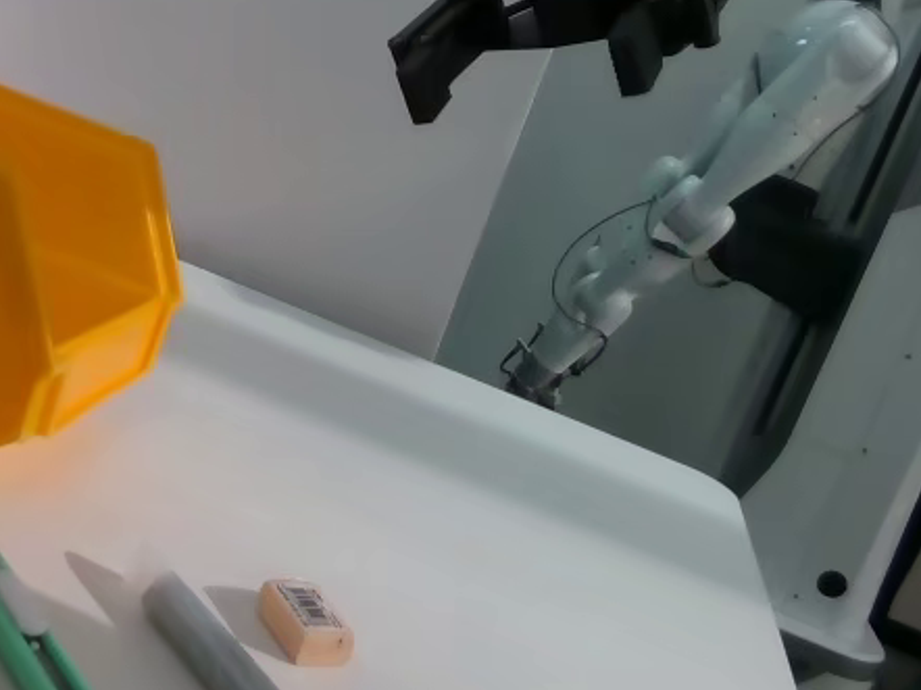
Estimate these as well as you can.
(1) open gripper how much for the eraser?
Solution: about 2.1 centimetres
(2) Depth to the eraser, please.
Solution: about 42.3 centimetres
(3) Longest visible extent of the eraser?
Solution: about 3.5 centimetres
